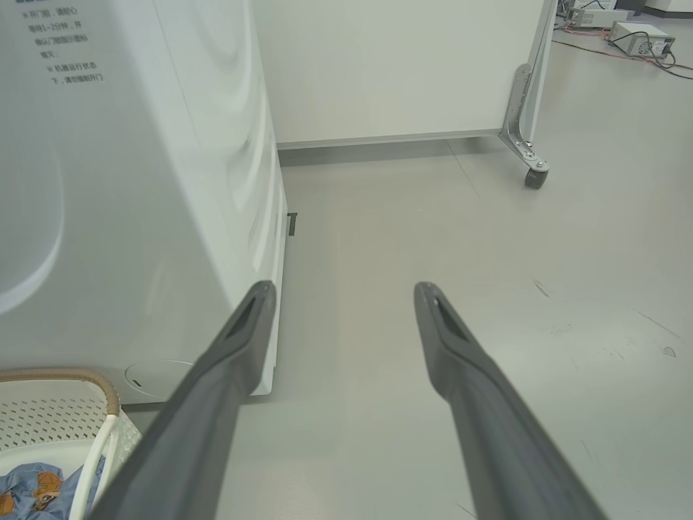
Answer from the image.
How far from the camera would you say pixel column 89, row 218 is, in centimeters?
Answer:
24.4 centimeters
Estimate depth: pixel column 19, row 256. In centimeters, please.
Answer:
27.9 centimeters
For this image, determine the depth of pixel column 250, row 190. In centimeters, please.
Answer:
42.0 centimeters
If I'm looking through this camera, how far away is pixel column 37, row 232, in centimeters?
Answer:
26.4 centimeters
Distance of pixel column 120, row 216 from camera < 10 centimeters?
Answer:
nope
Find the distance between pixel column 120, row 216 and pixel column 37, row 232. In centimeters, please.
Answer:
8.4 centimeters
